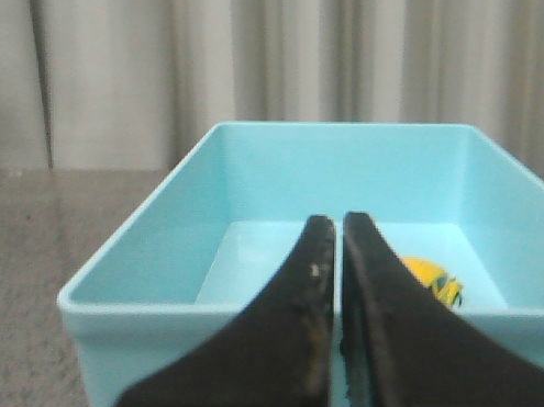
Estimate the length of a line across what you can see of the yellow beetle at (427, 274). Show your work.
True size ≈ 4.5 cm
Opposite edges: (407, 257), (461, 301)
Size in pixels = √((461 − 407)² + (301 − 257)²) = 70 px
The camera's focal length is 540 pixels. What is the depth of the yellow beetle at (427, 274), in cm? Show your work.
Depth = focal length × true size / size in pixels = 540 × 4.5 / 70 = 34.7 cm
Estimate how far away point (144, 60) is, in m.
0.663
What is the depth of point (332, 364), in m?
0.090
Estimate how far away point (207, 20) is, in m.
0.667
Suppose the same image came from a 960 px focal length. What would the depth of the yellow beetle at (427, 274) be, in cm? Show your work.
Depth = focal length × true size / size in pixels = 960 × 4.5 / 70 = 61.7 cm
